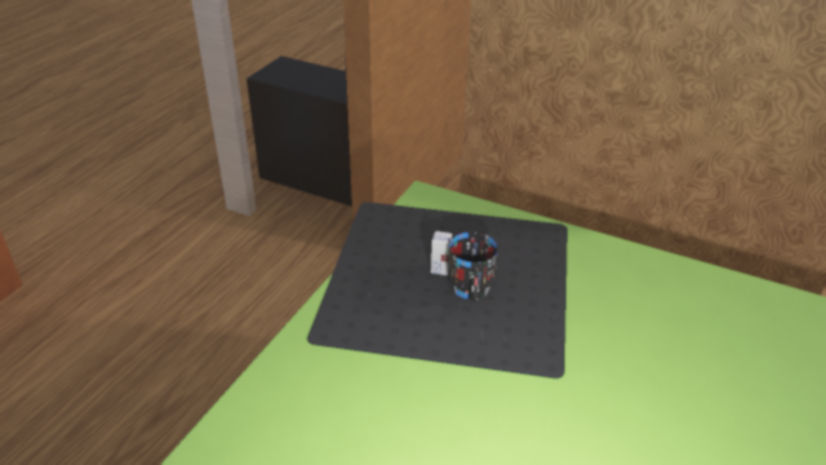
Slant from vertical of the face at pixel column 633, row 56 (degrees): 0
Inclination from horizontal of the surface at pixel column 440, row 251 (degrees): 90
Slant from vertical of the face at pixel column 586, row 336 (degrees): 90
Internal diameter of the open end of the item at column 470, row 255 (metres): 0.073
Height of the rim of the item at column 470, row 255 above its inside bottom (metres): 0.075
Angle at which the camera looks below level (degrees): 37
